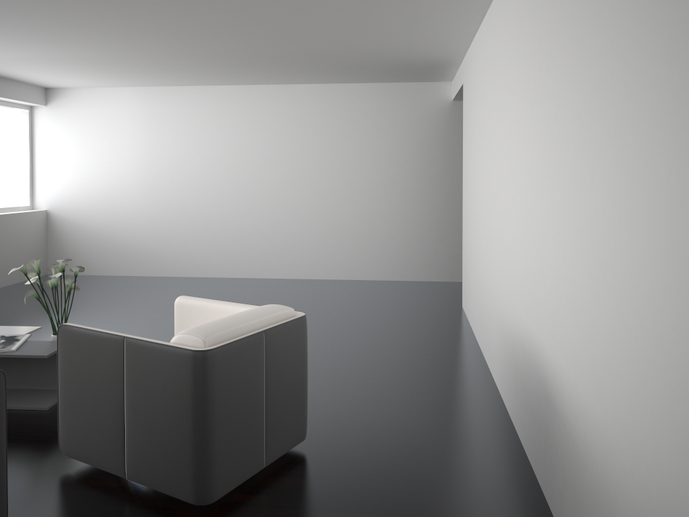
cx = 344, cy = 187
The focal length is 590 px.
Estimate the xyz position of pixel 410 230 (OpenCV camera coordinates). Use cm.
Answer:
(84, 54, 747)

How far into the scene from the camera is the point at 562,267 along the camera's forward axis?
7.23ft

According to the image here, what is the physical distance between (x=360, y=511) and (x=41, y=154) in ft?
23.5

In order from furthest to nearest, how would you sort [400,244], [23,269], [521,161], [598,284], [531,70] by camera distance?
[400,244], [23,269], [521,161], [531,70], [598,284]

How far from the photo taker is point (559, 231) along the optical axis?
88.3 inches

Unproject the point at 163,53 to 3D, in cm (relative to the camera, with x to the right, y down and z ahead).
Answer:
(-173, -128, 566)

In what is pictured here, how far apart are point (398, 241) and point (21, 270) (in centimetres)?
466

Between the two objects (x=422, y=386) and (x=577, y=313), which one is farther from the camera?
(x=422, y=386)

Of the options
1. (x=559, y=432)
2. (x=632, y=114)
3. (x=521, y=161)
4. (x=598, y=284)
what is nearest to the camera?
(x=632, y=114)

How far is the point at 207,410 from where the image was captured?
2.30 meters

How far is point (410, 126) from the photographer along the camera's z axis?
7.45 metres

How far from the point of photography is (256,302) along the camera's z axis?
6.22m

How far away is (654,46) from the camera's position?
1.39 meters

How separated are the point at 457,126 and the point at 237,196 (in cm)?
296

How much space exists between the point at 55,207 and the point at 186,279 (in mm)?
2086

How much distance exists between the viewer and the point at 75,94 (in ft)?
25.9

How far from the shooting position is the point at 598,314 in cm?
179

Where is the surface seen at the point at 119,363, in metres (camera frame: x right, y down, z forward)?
(-0.95, 0.74, 2.51)

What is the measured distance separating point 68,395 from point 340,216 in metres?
5.05

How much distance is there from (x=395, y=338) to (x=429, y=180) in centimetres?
297

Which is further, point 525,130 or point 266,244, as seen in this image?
point 266,244

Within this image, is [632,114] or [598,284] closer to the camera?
[632,114]

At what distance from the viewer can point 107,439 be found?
8.38 feet
